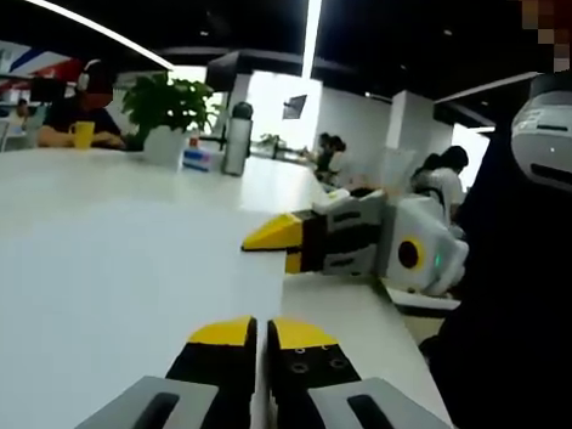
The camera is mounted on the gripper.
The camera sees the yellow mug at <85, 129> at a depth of 80.2 centimeters.
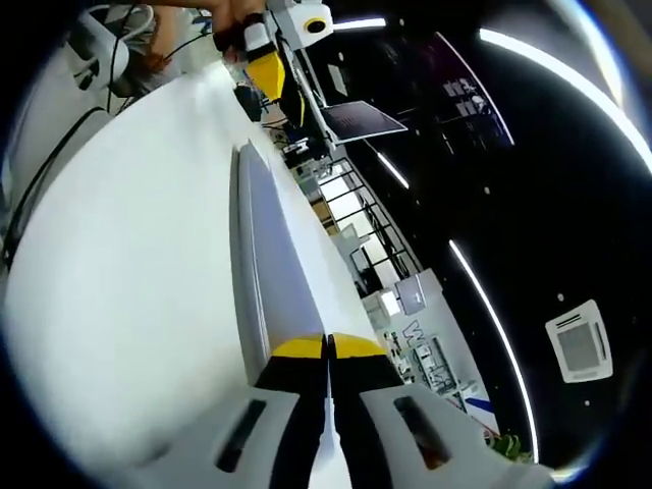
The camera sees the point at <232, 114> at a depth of 27.1 centimeters.
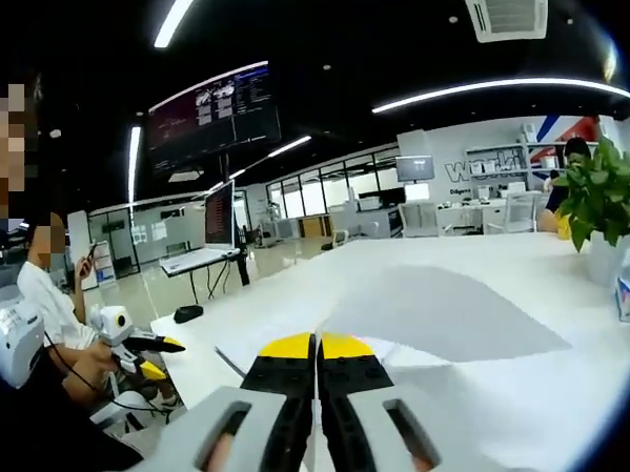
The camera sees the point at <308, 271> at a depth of 87.7 centimeters.
